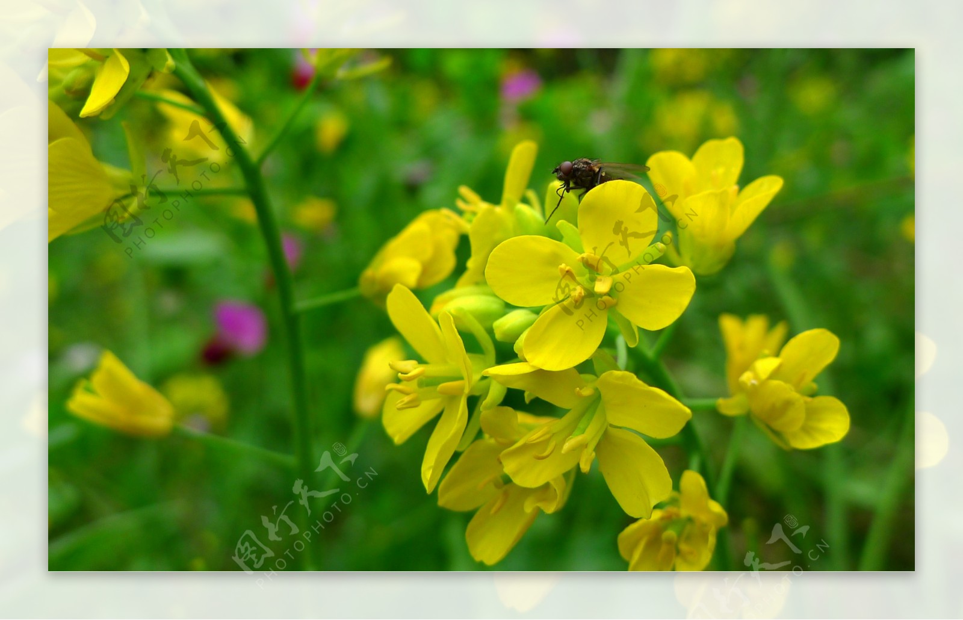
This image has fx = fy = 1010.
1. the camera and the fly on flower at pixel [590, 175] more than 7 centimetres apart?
Yes.
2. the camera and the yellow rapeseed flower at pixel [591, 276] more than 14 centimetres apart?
No.
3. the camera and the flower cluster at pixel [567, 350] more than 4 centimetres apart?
Yes.
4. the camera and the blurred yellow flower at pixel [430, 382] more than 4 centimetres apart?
Yes.
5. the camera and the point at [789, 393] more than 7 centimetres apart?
Yes.
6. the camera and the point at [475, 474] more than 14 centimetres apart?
No.
